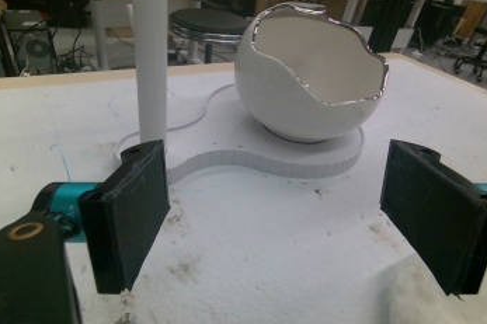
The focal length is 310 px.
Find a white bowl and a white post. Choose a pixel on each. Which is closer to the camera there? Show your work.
White bowl: pixel (310, 73), depth ~ 32.5 cm
White post: pixel (152, 51), depth ~ 18.8 cm
Comparison: 18.8 < 32.5
Answer: white post
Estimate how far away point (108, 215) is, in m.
0.066
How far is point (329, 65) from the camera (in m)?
0.315
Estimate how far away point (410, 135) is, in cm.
36.4
